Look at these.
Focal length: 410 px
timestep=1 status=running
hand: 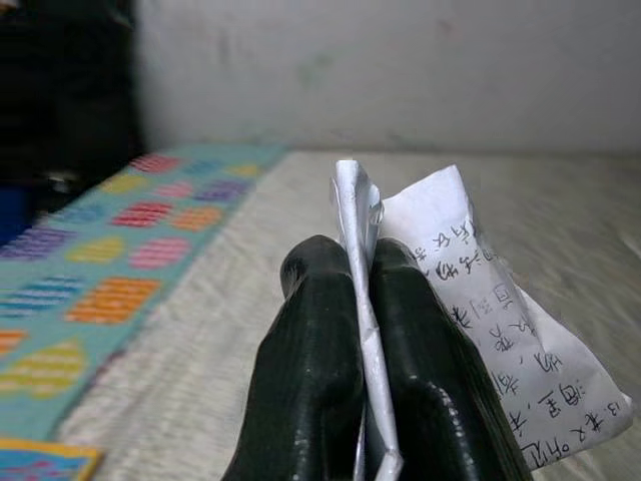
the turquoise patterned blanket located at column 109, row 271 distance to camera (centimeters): 85.3
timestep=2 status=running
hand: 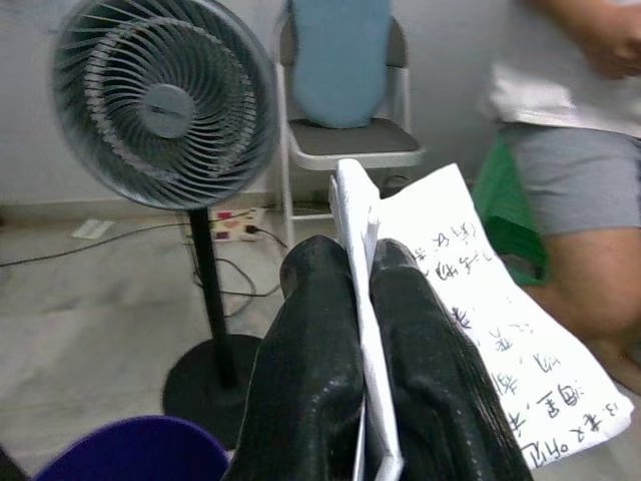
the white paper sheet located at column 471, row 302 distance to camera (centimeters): 11.8
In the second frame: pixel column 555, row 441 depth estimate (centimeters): 10.0
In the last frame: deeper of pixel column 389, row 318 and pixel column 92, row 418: pixel column 92, row 418
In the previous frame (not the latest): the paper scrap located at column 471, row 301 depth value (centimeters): 10.9
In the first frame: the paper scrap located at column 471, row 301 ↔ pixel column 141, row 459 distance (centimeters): 52.0
